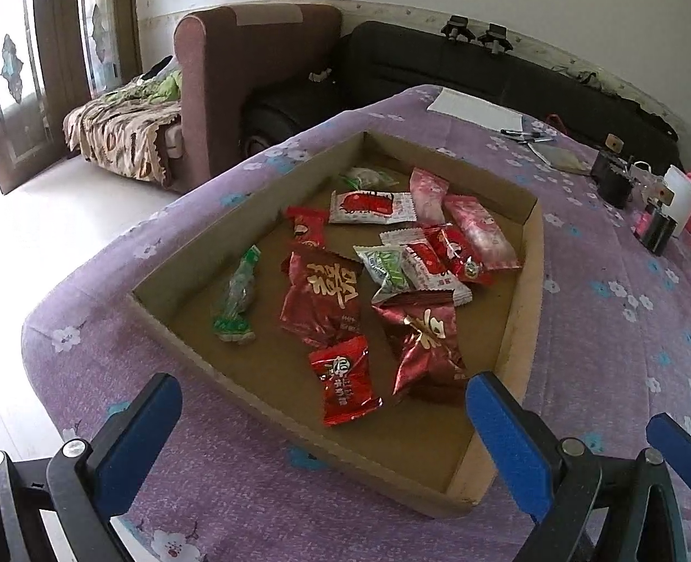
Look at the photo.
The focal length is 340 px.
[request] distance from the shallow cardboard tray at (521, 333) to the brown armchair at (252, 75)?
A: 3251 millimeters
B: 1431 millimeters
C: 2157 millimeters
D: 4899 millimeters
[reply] B
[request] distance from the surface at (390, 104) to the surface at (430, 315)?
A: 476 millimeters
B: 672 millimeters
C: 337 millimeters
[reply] A
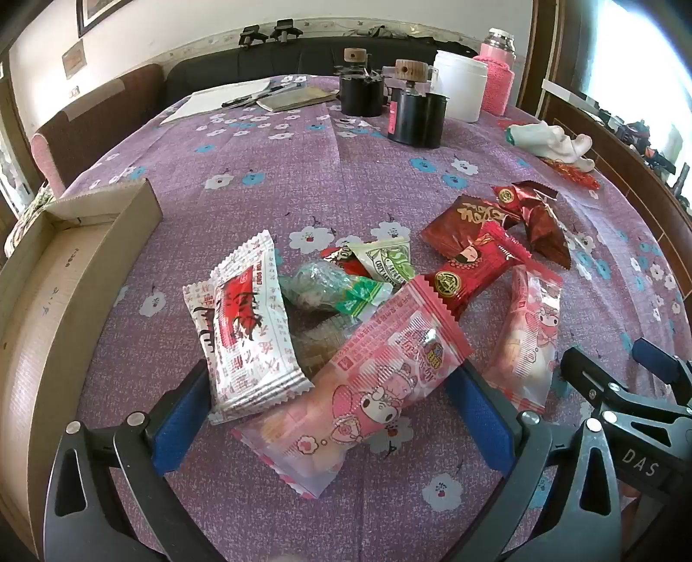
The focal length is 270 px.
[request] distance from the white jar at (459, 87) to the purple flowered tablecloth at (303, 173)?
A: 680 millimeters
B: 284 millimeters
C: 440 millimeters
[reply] B
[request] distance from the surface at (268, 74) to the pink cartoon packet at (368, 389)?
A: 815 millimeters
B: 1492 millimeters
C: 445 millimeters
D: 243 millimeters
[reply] B
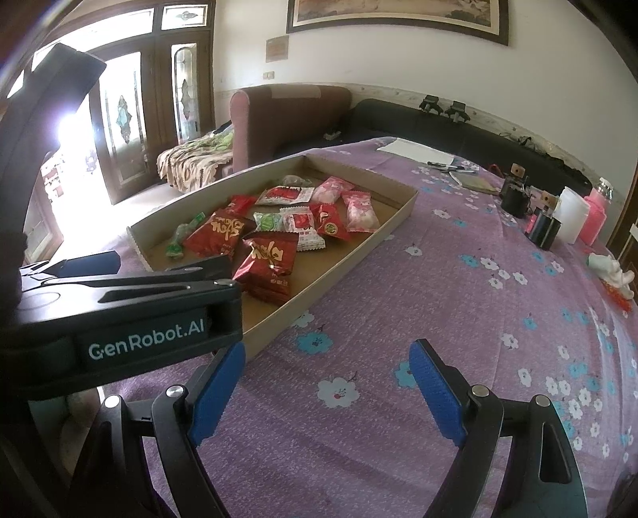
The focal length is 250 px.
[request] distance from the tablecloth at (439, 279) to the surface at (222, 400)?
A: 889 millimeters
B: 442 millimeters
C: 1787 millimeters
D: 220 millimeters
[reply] D
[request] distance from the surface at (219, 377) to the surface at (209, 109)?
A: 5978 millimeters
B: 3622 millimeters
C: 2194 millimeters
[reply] B
